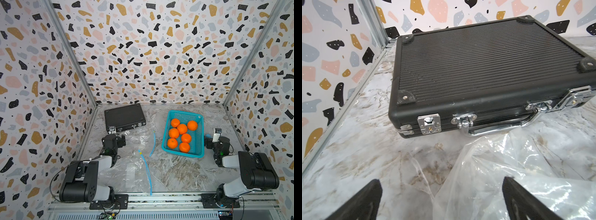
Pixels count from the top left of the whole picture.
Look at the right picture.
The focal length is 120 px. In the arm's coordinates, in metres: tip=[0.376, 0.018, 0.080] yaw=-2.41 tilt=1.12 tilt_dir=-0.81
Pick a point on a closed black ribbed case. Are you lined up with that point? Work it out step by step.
Closed black ribbed case: at (487, 72)
Where the gripper would land, going straight down: (445, 195)
Gap right in the picture ≈ 0.064 m
Gap up in the picture ≈ 0.131 m
Picture right, in the arm's axes = (cos(yaw), sin(yaw)) = (cos(-2.41), sin(-2.41)) = (-0.744, -0.668)
Picture up, in the arm's axes = (-sin(yaw), cos(yaw)) = (0.668, -0.744)
Move = gap right × picture right + gap up × picture up = 0.064 × (-0.744, -0.668) + 0.131 × (0.668, -0.744) = (0.040, -0.140) m
New position = tip + move = (0.376, 0.018) + (0.040, -0.140) = (0.416, -0.122) m
Length of the move = √(0.040² + (-0.140)²) = 0.146 m
Lined up (within 0.02 m)? 0.146 ≥ 0.02, so no
